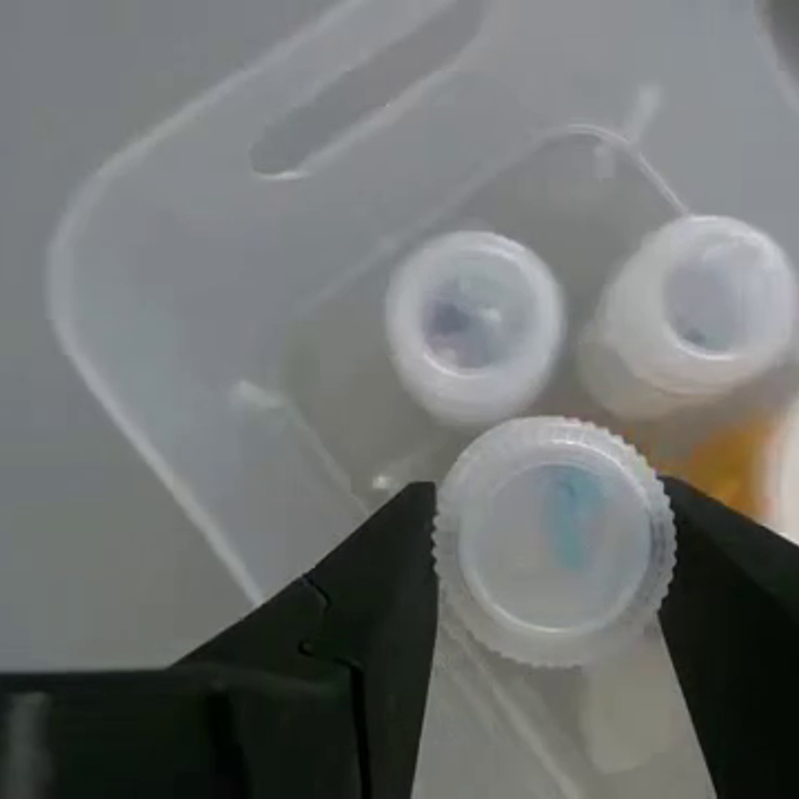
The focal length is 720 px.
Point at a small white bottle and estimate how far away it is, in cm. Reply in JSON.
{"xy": [693, 325], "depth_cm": 12.9}
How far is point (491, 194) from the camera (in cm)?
19.7
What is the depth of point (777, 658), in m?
0.068
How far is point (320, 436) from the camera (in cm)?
18.8
